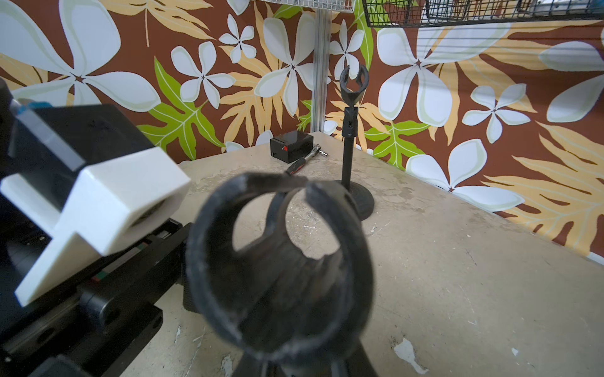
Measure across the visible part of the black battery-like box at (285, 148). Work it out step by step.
Real size ≈ 12.1 cm
Endpoints: (270, 153), (313, 140)
Size in the image = √((313 - 270)² + (153 - 140)²) = 45 px
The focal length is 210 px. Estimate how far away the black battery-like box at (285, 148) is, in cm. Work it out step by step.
Distance from the camera = focal length · real size / size in the image = 210 · 12.1 / 45 = 56.5 cm
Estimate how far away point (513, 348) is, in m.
0.218
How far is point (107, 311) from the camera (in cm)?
10.3
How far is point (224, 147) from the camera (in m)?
0.647
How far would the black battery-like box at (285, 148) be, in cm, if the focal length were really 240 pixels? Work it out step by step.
Distance from the camera = focal length · real size / size in the image = 240 · 12.1 / 45 = 64.5 cm
